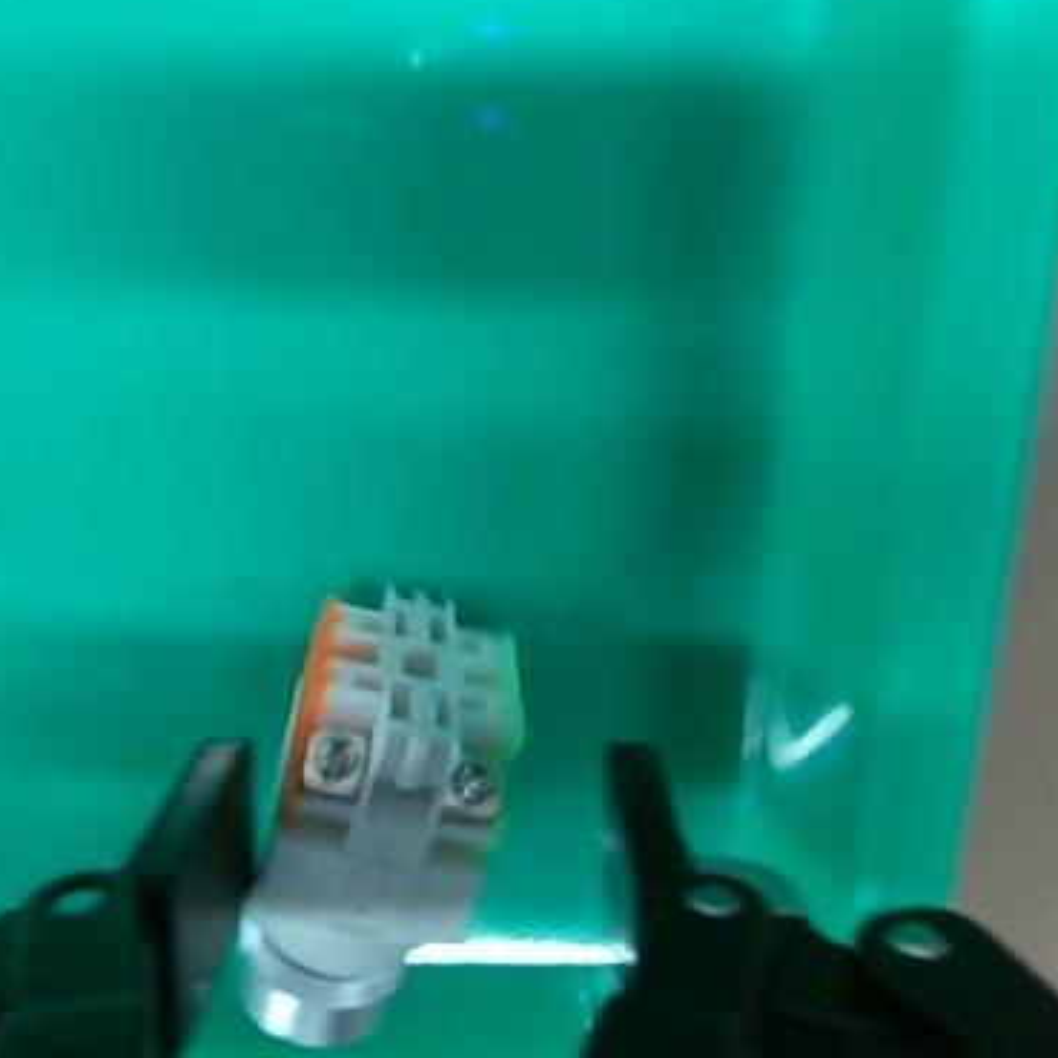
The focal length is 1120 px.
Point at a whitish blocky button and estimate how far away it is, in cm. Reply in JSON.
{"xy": [388, 787], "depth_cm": 14.3}
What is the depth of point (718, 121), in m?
0.15
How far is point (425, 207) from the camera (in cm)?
15.7
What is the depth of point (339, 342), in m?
0.16
